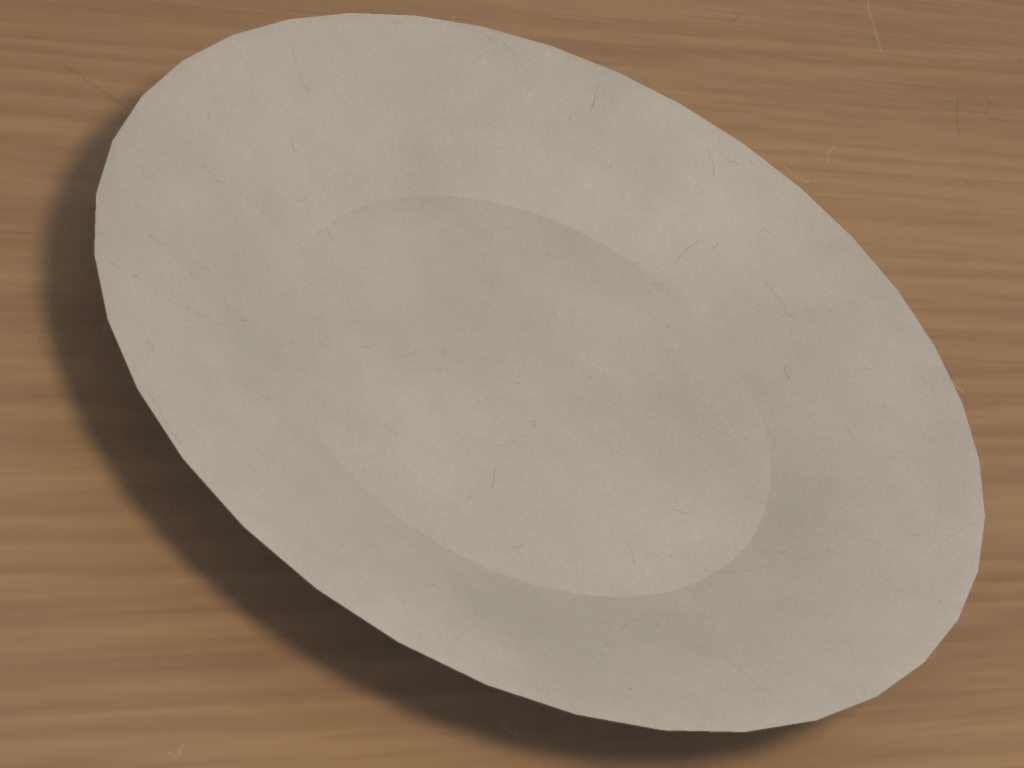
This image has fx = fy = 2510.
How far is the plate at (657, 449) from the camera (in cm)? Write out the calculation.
Physical span ≈ 18.1 cm
Edge pixels: (134, 108), (944, 636)
Span in the image = √((944 - 134)² + (636 - 108)²) = 967 px
Depth = focal length × physical span / span in the image = 2510 × 18.1 / 967 = 47.0 cm
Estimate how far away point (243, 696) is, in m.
0.411
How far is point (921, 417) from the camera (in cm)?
51.0
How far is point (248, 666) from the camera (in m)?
0.416
